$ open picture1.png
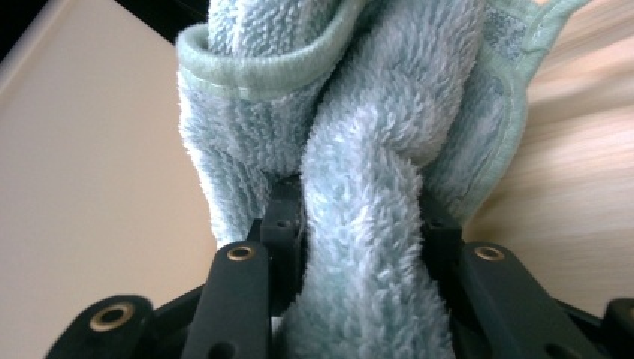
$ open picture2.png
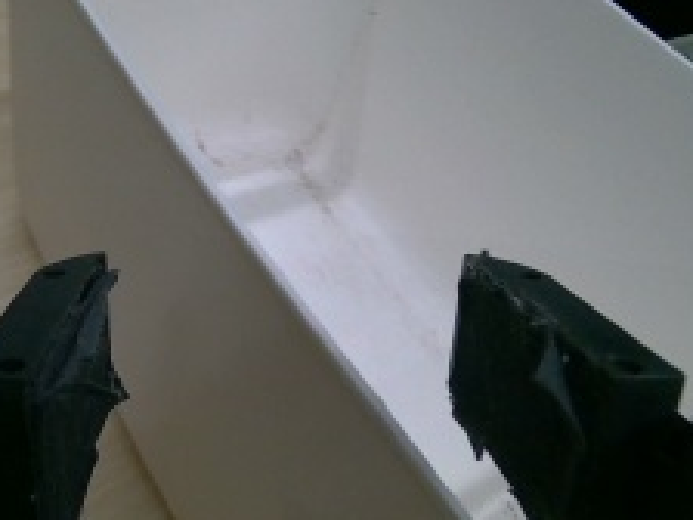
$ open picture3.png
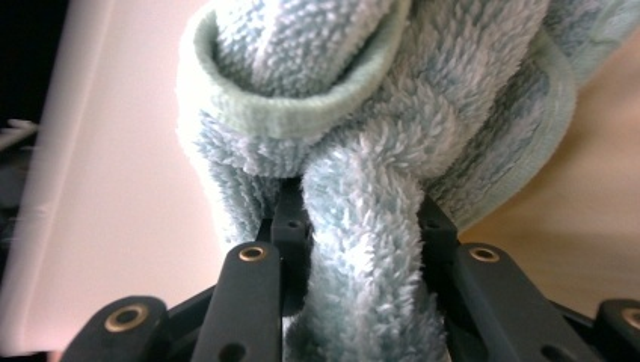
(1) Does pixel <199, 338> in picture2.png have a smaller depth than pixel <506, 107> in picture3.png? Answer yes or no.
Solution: no
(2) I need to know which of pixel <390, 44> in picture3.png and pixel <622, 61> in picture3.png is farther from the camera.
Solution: pixel <622, 61> in picture3.png
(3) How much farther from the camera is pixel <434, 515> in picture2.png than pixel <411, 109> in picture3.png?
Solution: 2.9 centimeters
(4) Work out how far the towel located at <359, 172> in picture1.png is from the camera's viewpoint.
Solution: 6.9 centimeters
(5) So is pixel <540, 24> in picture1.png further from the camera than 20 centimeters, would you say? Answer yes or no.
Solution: no
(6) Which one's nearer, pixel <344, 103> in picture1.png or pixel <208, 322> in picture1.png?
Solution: pixel <208, 322> in picture1.png
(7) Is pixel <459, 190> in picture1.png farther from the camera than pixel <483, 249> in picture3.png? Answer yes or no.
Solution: yes
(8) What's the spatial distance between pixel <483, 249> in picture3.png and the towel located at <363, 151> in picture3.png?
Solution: 3.5 centimeters
